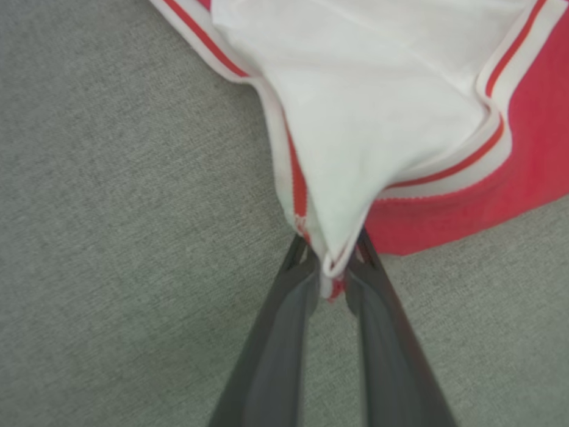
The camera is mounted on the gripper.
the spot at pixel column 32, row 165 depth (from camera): 128 mm
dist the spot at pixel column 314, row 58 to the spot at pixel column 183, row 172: 69 mm
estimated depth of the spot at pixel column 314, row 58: 111 mm
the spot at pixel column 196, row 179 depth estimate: 124 mm
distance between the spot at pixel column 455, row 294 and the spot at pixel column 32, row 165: 186 mm
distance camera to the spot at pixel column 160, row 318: 126 mm
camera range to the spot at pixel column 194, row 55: 124 mm
